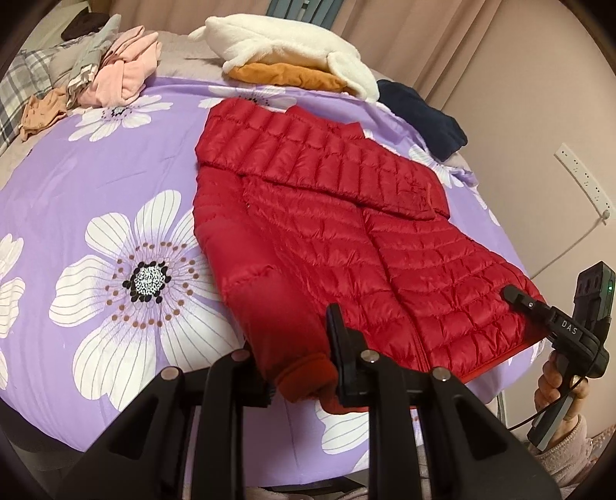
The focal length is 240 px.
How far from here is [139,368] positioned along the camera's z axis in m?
0.142

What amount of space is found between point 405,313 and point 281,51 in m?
0.635

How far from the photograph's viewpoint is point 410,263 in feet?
0.797

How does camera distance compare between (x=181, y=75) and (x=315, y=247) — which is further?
(x=181, y=75)

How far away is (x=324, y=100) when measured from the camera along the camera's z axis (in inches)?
20.49

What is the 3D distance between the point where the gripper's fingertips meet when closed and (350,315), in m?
0.065

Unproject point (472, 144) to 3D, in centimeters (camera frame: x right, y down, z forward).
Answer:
(99.4, -65.2, 107.5)

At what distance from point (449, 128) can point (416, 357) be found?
0.750 meters

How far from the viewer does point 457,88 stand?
109.2cm

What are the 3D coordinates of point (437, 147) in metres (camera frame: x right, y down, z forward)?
(0.392, -0.317, 0.592)

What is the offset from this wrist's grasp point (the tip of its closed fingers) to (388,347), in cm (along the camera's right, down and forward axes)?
(6.1, 3.8, 3.2)

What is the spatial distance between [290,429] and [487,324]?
0.200 m

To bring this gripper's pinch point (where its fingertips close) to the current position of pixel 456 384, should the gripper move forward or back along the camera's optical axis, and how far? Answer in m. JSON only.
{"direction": "back", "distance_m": 0.073}

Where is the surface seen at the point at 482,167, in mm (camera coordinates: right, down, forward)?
(1001, -486, 1023)

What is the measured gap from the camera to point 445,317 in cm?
17.9

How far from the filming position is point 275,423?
0.157 meters

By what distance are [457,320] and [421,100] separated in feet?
2.411

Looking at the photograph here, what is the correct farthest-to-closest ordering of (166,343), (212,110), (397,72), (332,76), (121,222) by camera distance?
(397,72) → (332,76) → (212,110) → (121,222) → (166,343)

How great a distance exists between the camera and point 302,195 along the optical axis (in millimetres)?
277

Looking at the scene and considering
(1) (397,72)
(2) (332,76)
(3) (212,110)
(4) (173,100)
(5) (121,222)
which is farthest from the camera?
(1) (397,72)

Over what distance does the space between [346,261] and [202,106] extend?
1.596 ft

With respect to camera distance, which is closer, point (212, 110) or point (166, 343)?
point (166, 343)

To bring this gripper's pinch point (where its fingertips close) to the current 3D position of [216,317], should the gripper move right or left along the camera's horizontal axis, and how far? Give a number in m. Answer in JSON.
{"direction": "left", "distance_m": 0.083}

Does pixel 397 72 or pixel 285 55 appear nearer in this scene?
pixel 285 55

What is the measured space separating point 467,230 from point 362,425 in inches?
19.34

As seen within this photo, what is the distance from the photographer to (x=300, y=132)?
31.7 cm

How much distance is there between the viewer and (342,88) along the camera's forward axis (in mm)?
519
